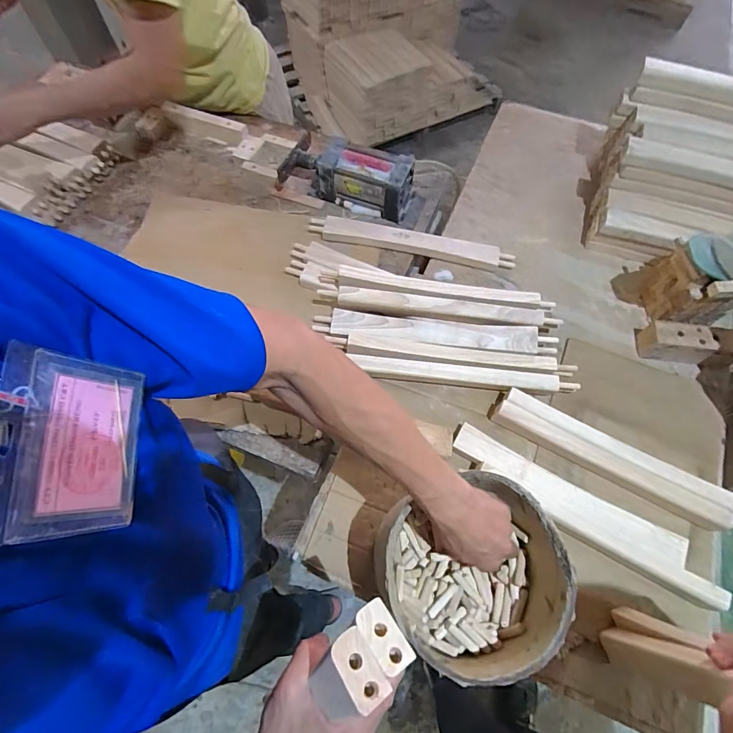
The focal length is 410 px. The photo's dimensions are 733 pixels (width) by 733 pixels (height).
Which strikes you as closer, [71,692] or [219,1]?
[71,692]

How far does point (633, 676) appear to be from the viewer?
1.797ft

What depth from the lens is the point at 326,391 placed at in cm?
37.0

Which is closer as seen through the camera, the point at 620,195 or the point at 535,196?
the point at 620,195

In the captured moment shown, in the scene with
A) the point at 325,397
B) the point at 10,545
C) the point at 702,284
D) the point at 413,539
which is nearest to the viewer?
the point at 10,545

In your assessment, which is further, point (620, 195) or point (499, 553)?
point (620, 195)

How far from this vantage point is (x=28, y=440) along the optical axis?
0.22 metres

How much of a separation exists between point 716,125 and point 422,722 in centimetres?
157.2

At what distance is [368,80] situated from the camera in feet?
5.67

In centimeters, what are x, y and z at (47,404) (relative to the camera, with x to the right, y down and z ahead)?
(-17.8, 2.1, 22.7)

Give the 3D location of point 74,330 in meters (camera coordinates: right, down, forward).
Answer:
(-0.172, -0.021, 0.239)

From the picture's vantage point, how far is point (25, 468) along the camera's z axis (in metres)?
0.21

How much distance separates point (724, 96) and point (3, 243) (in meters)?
1.13

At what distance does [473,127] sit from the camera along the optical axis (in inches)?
80.72

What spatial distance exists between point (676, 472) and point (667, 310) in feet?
1.00

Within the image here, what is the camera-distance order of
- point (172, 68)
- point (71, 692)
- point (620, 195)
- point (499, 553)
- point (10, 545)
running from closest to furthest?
point (10, 545) < point (71, 692) < point (499, 553) < point (172, 68) < point (620, 195)

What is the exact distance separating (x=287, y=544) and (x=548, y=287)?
3.423ft

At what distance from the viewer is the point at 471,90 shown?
196.1 centimetres

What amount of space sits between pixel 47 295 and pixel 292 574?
1.27m

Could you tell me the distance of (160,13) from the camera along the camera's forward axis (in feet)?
2.15

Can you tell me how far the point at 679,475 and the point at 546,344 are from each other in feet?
0.92

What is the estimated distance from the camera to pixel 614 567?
611 millimetres

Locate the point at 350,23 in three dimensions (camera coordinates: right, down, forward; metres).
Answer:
(-0.065, -1.443, 1.710)
